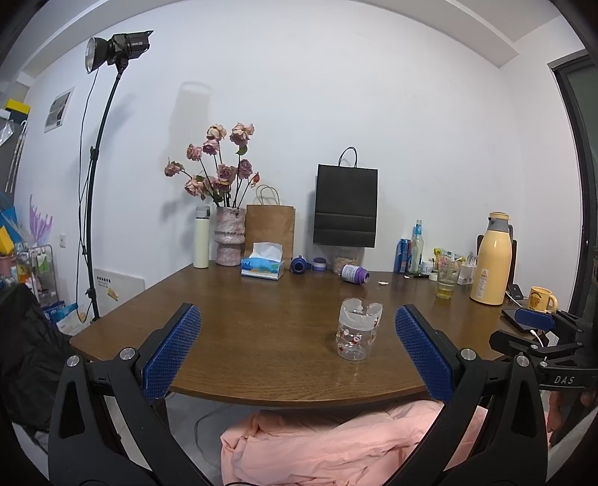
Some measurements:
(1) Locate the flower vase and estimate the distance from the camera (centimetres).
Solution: (230, 241), 86.8 centimeters
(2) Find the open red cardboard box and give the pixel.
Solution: There isn't an open red cardboard box in this view.
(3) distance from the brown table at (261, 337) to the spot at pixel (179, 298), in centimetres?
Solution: 24.4 centimeters.
